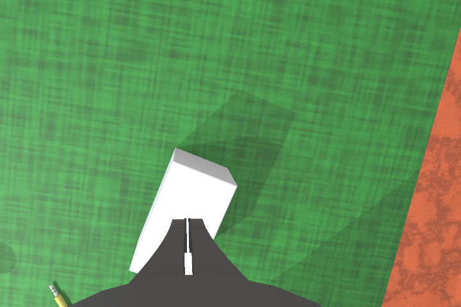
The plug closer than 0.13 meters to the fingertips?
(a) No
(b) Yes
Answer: (a)
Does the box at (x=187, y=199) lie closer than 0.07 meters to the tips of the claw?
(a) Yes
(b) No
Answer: (b)
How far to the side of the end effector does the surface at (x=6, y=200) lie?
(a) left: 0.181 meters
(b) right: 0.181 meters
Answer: (a)
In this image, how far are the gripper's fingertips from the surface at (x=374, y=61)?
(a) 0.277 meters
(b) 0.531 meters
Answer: (a)
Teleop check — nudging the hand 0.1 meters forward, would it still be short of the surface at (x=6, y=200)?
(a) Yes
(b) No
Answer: (a)
